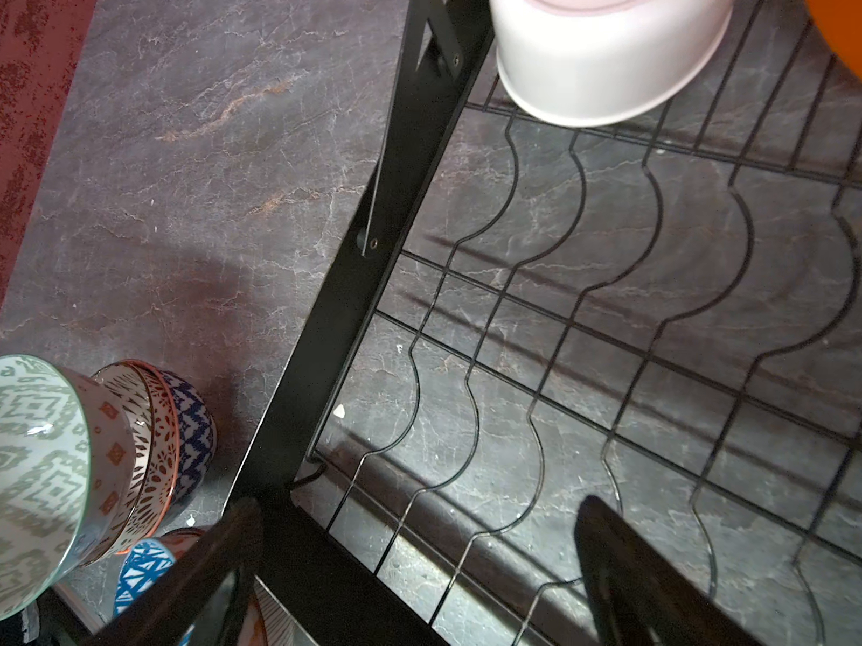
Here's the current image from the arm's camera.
> The white bowl at [593, 59]: offset from the fingertips, in the hand frame? A rough figure will do. Say it as you would aloud.
seventy-seven millimetres to the right; one hundred eight millimetres up; one hundred sixteen millimetres forward
> What's the horizontal offset of the dark blue patterned bowl at [195, 418] from the tool tip in this view? A rough figure will do. Say it as you would aloud.
one hundred forty-five millimetres to the left
> Give the horizontal offset in the image from the fingertips to the grey-green patterned bowl at [12, 505]. A rough figure will do. Say it as you would aloud.
two hundred thirty-eight millimetres to the left
> I need the approach-axis distance from the fingertips to the dark blue patterned bowl at [195, 418]. A rough figure will do. Say it as you would aloud.
one hundred thirty millimetres
